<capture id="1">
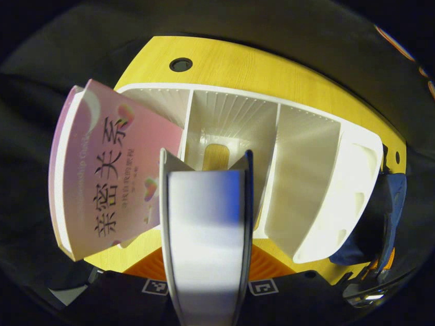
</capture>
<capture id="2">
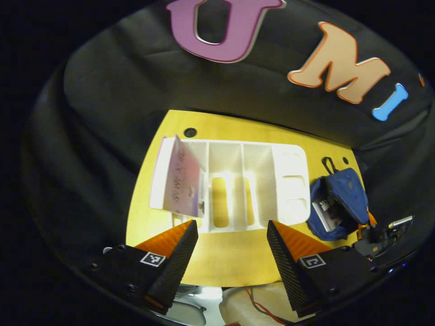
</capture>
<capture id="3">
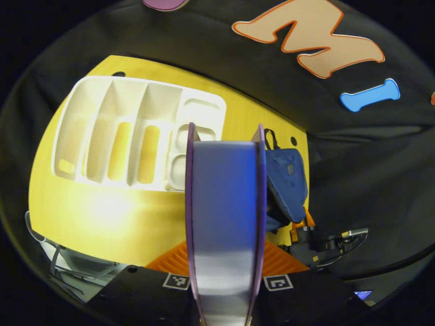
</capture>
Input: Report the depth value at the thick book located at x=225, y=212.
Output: 2.9 inches
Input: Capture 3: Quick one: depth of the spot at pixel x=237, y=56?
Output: 14.1 inches
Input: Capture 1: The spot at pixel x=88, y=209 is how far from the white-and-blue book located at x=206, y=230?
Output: 3.9 inches
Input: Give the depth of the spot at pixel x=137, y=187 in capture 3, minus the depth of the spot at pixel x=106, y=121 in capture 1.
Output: 11.2 inches
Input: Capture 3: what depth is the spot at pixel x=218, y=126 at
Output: 12.7 inches
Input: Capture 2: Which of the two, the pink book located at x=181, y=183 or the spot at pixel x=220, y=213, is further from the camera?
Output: the spot at pixel x=220, y=213
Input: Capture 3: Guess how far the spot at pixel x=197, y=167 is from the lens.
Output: 3.1 inches
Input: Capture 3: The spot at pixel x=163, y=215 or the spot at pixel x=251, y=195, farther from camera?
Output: the spot at pixel x=163, y=215
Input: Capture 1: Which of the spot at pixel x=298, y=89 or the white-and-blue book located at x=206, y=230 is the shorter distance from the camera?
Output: the white-and-blue book located at x=206, y=230
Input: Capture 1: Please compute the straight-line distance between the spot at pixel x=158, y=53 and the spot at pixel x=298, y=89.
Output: 14.4 inches
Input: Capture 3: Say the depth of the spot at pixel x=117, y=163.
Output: 14.5 inches
